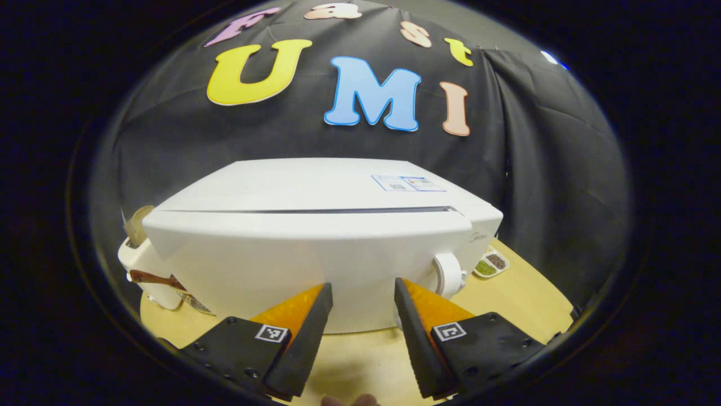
<question>i need the depth for the door handle near (x=448, y=274)</question>
<answer>I'd say 0.144 metres.</answer>
<question>Distance from camera: which is greater, the spot at pixel (x=357, y=302) or the spot at pixel (x=429, y=134)?</question>
<answer>My answer is the spot at pixel (x=429, y=134).</answer>
<question>Are the camera and the spot at pixel (x=375, y=257) separated by more than 0.3 metres? True or false?</question>
<answer>False.</answer>
<question>Checking: how far is the spot at pixel (x=250, y=242) from my camera right now?</question>
<answer>Looks like 0.116 metres.</answer>
<question>What depth would a depth sensor at the camera report for the spot at pixel (x=259, y=320)?</question>
<answer>I'd estimate 0.074 metres.</answer>
<question>So which is further, the spot at pixel (x=462, y=158) or the spot at pixel (x=292, y=154)?</question>
<answer>I'd go with the spot at pixel (x=462, y=158).</answer>
<question>How much distance lies between the door handle near (x=448, y=274) and the spot at pixel (x=357, y=302), point to point?</question>
<answer>About 0.104 metres apart.</answer>
